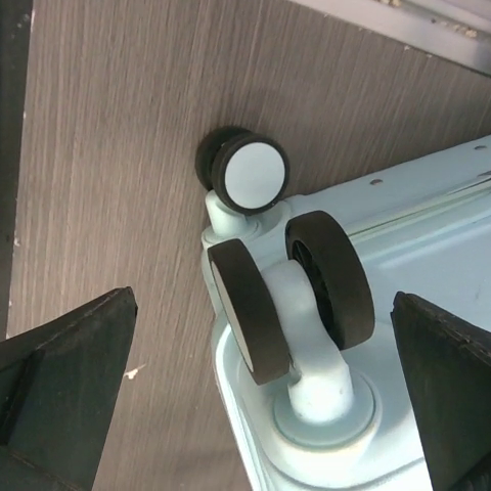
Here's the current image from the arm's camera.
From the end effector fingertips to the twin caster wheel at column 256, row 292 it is 11 millimetres.
